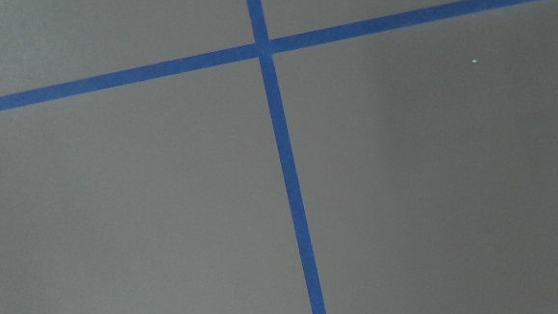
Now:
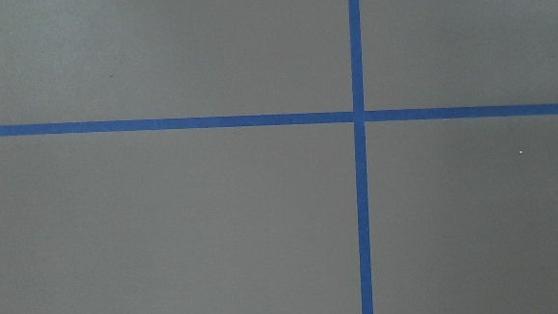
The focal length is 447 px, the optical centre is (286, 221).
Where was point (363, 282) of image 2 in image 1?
[301, 256]
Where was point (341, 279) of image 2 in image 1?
[274, 257]
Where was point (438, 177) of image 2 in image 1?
[374, 111]
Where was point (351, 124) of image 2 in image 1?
[257, 60]
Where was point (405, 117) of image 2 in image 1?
[322, 40]
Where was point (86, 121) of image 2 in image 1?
out of view
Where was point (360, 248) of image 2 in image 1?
[291, 215]
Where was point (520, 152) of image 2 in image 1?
[473, 62]
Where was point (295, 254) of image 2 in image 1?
[214, 236]
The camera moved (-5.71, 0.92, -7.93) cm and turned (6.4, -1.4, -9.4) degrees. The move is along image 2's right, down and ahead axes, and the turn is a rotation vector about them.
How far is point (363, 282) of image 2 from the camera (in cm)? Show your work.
Match in image 1: (301, 256)
Lens distortion: small
Corrected for the turn = (301, 256) rotated by (-6.4, 1.4, 9.4) degrees = (302, 310)
Parallax in x = 302 - 363 = -61 px
Pixels from centre = 302 - 286 = 16 px
Depth = (focal length × move right - pixels from centre × move ahead) / parallax = (447 × (-5.71) - 16 × (-7.93)) / (-61) = (-2552.37 - (-126.88)) / (-61) = -2425.49 / (-61) = 39.8 cm
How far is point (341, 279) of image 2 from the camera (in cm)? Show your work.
Match in image 1: (274, 257)
Lens distortion: small
Corrected for the turn = (274, 257) rotated by (-6.4, 1.4, 9.4) degrees = (275, 306)
Parallax in x = 275 - 341 = -66 px
Pixels from centre = 275 - 286 = -11 px
Depth = (focal length × move right - pixels from centre × move ahead) / parallax = (447 × (-5.71) - (-11) × (-7.93)) / (-66) = (-2552.37 - 87.23) / (-66) = -2639.6 / (-66) = 40.0 cm
